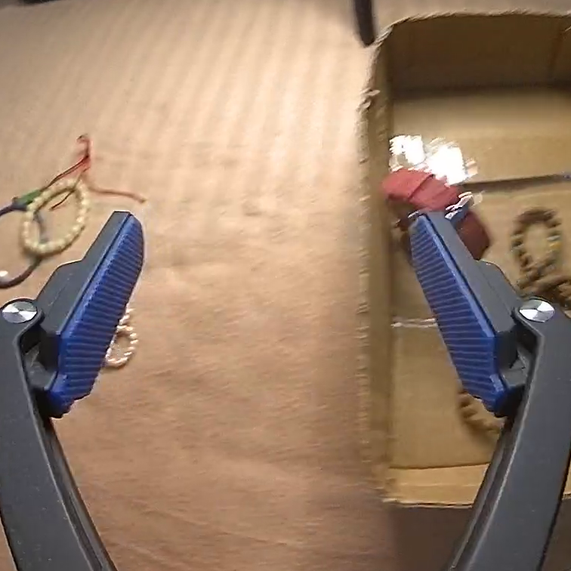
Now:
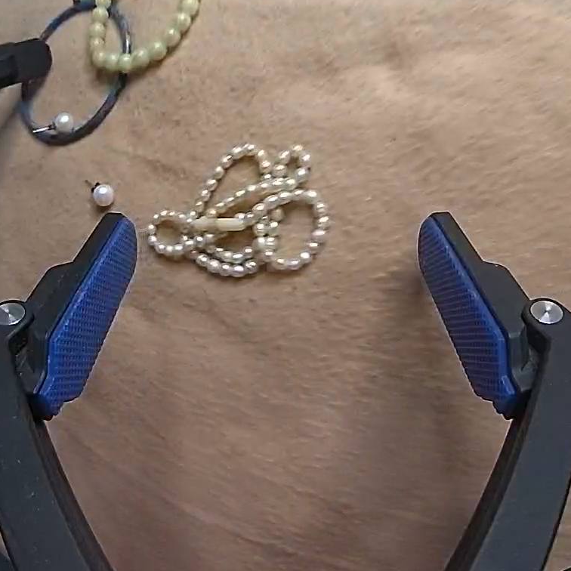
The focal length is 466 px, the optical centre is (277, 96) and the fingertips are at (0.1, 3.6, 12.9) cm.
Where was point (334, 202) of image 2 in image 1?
[140, 333]
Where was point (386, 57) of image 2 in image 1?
[174, 264]
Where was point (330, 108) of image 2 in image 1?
[143, 287]
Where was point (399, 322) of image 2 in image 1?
[169, 397]
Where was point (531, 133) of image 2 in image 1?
[243, 307]
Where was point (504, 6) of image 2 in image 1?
[241, 240]
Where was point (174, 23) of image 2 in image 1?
[70, 231]
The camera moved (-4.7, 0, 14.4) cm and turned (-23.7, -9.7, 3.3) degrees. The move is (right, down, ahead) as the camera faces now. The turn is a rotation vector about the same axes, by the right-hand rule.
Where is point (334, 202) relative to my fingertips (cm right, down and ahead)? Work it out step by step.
Same point in image 1: (140, 333)
Lens distortion: too large to triangulate
Depth by eye ≈ 14.1 cm
Right of the camera = (x − centre x) × depth ÷ focal length = (334 − 277) × 14.1 ÷ 466 = 1.7 cm
Down from the camera = (y − centre y) × depth ÷ focal length = (202 − 96) × 14.1 ÷ 466 = 3.2 cm
Offset = (right, down, depth) − fingertips = (1.7, 3.2, 14.1) − (0.1, 3.6, 12.9) = (1.6, -0.4, 1.2) cm
Would closing now pinch that exact spot? maybe
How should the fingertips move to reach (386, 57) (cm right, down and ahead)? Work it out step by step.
Same point in image 1: (174, 264)
Lens distortion: too large to triangulate
Depth by eye ≈ 14.9 cm
Right of the camera = (x − centre x) × depth ÷ focal length = (386 − 277) × 14.9 ÷ 466 = 3.5 cm
Down from the camera = (y − centre y) × depth ÷ focal length = (57 − 96) × 14.9 ÷ 466 = -1.2 cm
Offset = (right, down, depth) − fingertips = (3.5, -1.2, 14.9) − (0.1, 3.6, 12.9) = (3.4, -4.8, 2.0) cm
Would closing now pinch that exact spot? no
